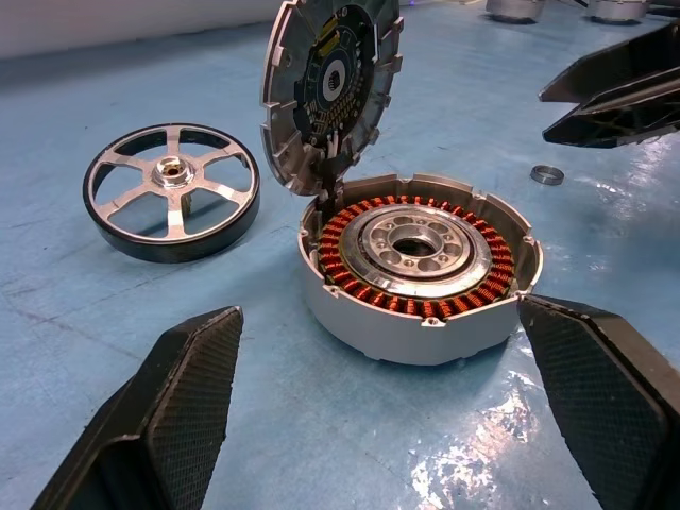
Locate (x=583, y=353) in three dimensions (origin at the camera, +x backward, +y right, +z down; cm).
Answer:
(-7.8, 4.5, 1.8)

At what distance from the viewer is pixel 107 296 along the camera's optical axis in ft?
0.574

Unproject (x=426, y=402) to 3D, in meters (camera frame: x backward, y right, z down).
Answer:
(-0.141, 0.029, 0.049)

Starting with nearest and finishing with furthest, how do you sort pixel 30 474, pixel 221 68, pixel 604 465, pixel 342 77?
pixel 604 465 → pixel 30 474 → pixel 342 77 → pixel 221 68

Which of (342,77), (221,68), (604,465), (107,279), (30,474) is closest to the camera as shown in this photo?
(604,465)

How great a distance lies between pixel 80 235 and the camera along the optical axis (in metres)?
0.207

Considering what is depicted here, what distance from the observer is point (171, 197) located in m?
0.197

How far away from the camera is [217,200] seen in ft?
0.774

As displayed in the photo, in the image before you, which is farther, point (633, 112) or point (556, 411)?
point (633, 112)

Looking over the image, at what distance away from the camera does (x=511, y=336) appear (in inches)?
6.52

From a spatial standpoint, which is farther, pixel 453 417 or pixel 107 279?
pixel 107 279

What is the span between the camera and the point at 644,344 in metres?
0.072

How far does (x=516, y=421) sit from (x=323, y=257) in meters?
0.086

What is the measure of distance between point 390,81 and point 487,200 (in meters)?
0.069

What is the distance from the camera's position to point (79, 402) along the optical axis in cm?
13.6

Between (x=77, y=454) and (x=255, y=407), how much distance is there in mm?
83

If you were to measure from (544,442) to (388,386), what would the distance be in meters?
0.052

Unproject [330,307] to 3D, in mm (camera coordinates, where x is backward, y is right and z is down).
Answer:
(-143, -4, 17)

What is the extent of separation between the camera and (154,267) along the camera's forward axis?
191 millimetres

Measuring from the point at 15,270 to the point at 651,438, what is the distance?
0.230 m

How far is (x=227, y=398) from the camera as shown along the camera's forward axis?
9.5 cm

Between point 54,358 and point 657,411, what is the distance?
0.572 feet

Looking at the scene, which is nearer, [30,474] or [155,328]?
[30,474]
